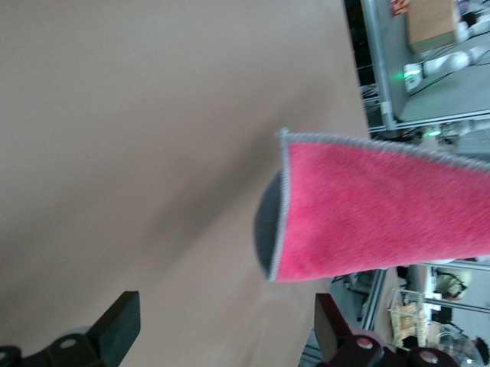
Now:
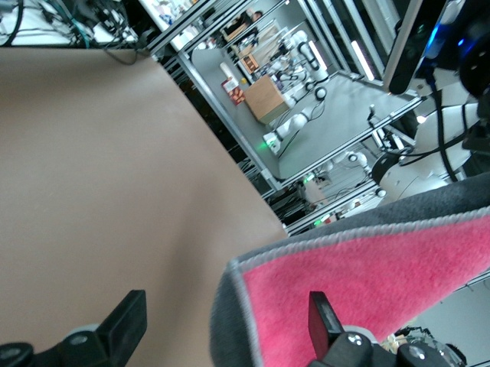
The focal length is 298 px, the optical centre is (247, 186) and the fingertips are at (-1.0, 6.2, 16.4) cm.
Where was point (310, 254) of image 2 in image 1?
[352, 153]
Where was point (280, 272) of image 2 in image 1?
[322, 162]
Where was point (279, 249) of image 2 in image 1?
[325, 135]
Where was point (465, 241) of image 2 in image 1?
out of view
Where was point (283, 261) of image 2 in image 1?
[326, 149]
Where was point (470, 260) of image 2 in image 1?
out of view
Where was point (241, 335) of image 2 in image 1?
[276, 203]
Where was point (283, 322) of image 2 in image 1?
[312, 210]
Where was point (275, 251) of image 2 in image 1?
[321, 136]
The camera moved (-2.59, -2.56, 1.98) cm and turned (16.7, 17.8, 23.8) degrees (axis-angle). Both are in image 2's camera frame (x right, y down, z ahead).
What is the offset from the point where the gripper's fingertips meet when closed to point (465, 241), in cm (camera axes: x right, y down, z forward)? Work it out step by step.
Match in image 1: out of view, so can't triangulate
Depth by eye ≈ 19.1 cm
Right of the camera ≈ 14.2 cm
Down from the camera ≈ 3.6 cm
Offset = (right, down, depth) - fingertips = (14.2, 3.6, 19.1) - (-1.0, 6.2, 16.4) = (15.2, -2.6, 2.7) cm
If I closed now, would that point be between the fingertips? no
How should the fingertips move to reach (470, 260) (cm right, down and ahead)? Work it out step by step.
Match in image 1: out of view, so can't triangulate
Depth by eye ≈ 19.1 cm
Right of the camera ≈ 14.5 cm
Down from the camera ≈ 4.8 cm
Offset = (right, down, depth) - fingertips = (14.5, 4.8, 19.1) - (-1.0, 6.2, 16.4) = (15.5, -1.4, 2.7) cm
If I closed now, would that point be between the fingertips? no
